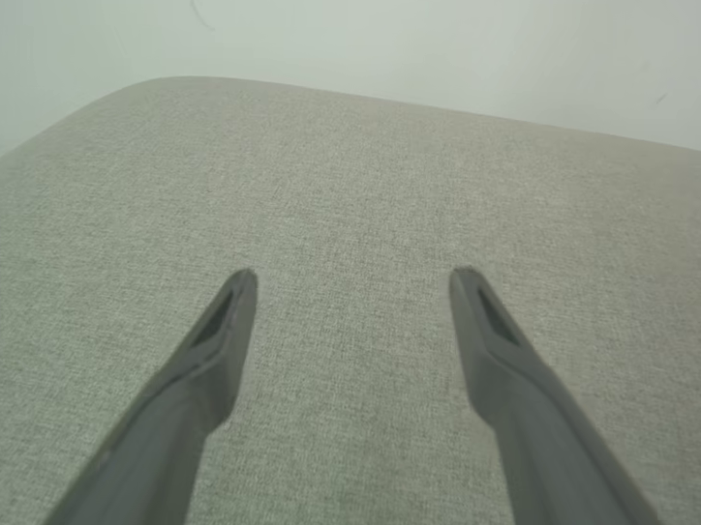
Depth reading at pixel (530, 415)?
Answer:
70 mm
Camera distance of pixel (31, 11)?
Answer:
620 mm
Of the two, pixel (529, 454) and pixel (51, 398), which is closest to the camera?
Answer:
pixel (529, 454)
Pixel (411, 305) or pixel (268, 16), farther from camera?
Answer:
pixel (268, 16)
How far is it from pixel (268, 16) over to pixel (51, 398)?
Answer:
536 mm
From this vantage point, how far off is pixel (343, 21)?
Answer:
569 mm
